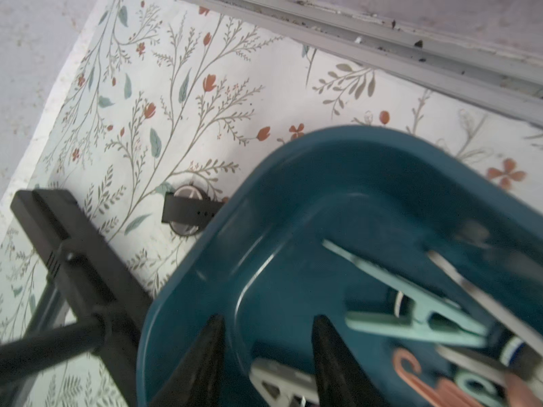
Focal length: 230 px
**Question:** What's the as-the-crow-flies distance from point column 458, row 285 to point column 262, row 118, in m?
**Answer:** ~0.152 metres

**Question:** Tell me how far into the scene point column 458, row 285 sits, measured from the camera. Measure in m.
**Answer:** ~0.113 metres

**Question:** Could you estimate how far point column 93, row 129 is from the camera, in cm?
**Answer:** ~26.3 centimetres

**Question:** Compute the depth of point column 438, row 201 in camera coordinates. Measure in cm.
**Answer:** ~9.0 centimetres

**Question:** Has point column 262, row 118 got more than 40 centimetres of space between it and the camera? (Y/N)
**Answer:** N

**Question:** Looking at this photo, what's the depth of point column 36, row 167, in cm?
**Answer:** ~31.0 centimetres

